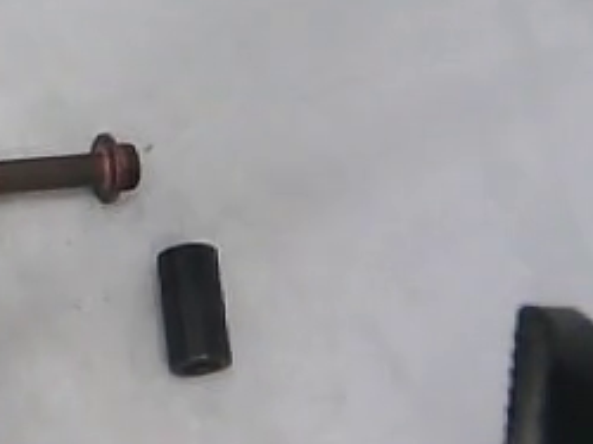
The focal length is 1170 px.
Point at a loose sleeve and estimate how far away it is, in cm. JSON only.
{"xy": [198, 309], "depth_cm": 31.9}
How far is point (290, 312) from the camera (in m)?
0.354
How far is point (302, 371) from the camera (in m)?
0.346
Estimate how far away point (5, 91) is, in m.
0.339
